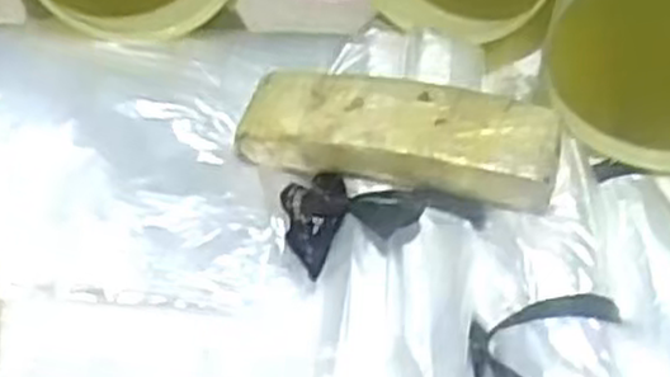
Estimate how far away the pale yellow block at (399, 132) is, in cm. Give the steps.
Endpoints: (246, 107), (557, 160)
Real span ≈ 17.2 cm
Apparent span = √((557 - 246)² + (160 - 107)²) = 315 px
Focal length ≈ 950 px
Depth = focal length × real span / apparent span = 950 × 17.2 / 315 = 51.9 cm
